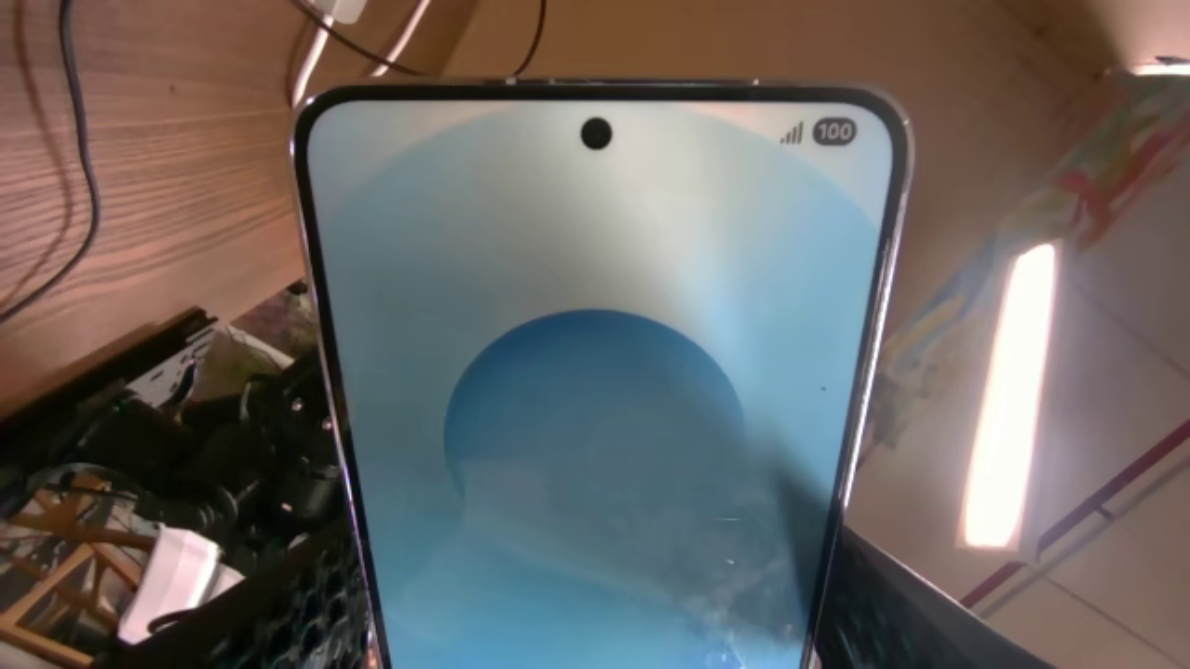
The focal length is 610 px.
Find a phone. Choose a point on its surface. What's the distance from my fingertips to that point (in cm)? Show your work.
Where the fingertips would meet: pixel (590, 549), depth ≈ 9.5 cm
Phone: pixel (601, 249), depth ≈ 7.2 cm
Forward = object depth - fingertip depth = 7.2 - 9.5 = -2.3 cm
Right of the fingertips ≈ 0.2 cm
Down from the fingertips ≈ -4.4 cm
Total distance = sqrt(forward^2 + right^2 + down^2) = sqrt((-2.3)^2 + 0.2^2 + (-4.4)^2) = 5.0 cm
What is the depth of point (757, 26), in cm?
79.1
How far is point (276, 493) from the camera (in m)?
0.455
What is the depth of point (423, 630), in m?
0.094
